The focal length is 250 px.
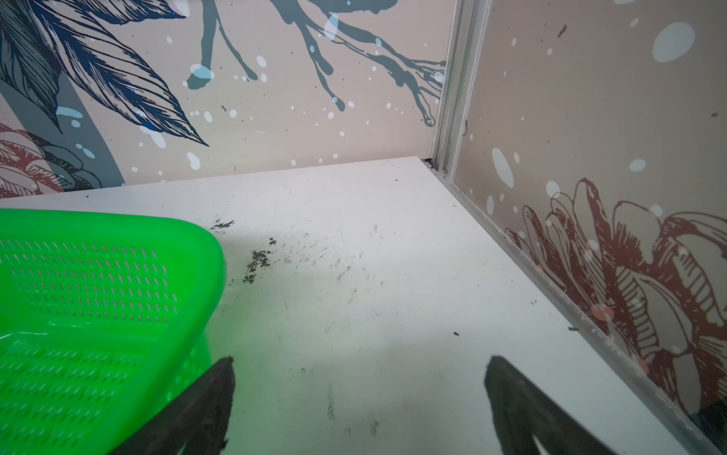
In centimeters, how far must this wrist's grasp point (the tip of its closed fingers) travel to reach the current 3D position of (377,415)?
11.0

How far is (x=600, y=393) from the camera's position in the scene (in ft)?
0.61

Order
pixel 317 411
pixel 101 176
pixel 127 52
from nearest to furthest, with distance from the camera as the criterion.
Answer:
pixel 317 411, pixel 127 52, pixel 101 176

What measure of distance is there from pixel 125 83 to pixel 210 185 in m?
0.17

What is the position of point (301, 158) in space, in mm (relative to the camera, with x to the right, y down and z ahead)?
(-112, -115, 478)

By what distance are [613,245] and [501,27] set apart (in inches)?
11.47

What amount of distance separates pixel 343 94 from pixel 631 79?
35.3 centimetres

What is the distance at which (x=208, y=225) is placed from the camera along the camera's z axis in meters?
0.34

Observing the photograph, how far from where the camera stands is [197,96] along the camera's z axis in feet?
1.29

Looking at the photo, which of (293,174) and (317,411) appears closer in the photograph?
(317,411)

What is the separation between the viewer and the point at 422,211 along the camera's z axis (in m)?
0.36

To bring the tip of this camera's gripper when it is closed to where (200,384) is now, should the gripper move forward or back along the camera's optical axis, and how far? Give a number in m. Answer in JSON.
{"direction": "back", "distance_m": 0.018}

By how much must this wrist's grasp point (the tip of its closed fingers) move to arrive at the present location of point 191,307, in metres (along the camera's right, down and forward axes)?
(-0.088, -0.011, 0.036)

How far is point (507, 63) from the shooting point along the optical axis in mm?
345

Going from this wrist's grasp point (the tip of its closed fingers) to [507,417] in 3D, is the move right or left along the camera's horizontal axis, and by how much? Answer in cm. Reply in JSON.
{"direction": "right", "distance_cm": 4.7}

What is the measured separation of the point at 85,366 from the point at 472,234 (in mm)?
387

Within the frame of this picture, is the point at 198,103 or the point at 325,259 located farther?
the point at 198,103

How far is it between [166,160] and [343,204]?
31.3 centimetres

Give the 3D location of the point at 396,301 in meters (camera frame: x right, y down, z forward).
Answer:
(0.034, 0.070, 0.248)

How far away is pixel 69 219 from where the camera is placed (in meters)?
0.18

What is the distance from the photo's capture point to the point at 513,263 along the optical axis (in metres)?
0.29

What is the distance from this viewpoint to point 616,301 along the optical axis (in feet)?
0.83

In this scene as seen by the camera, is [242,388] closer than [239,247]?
Yes

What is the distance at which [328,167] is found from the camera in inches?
18.43

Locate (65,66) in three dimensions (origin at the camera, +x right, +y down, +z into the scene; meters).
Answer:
(-0.400, -0.198, 0.343)

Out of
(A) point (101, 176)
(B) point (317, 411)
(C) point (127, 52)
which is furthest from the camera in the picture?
(A) point (101, 176)

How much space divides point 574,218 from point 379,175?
0.27m
